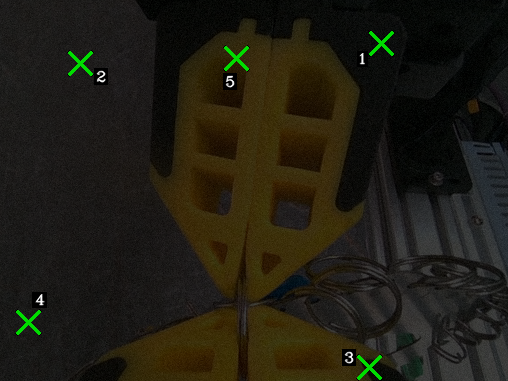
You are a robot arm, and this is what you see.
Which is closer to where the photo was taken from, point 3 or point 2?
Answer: point 3
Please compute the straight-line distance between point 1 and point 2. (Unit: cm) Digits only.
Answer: 48.1
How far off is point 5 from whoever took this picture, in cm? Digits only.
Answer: 7.5
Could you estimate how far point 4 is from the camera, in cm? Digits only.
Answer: 26.4
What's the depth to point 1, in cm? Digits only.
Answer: 6.9
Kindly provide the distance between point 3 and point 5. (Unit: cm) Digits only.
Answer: 6.6
